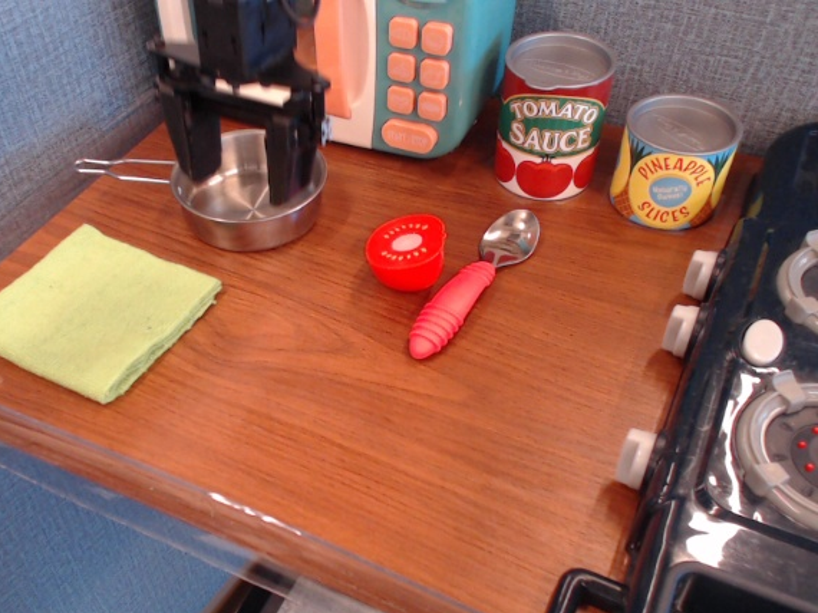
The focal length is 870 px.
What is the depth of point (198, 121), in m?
0.456
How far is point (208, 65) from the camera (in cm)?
42.0
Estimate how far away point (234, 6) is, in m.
0.394
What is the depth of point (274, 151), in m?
0.426
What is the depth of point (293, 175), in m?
0.434
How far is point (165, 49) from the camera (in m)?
0.444
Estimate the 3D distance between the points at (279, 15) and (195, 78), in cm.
5.8
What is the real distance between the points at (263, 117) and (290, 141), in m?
0.023
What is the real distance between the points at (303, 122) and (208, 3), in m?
0.068
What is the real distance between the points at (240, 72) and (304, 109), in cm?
3.5
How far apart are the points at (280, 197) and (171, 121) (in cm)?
7.0
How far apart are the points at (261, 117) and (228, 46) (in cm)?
3.7
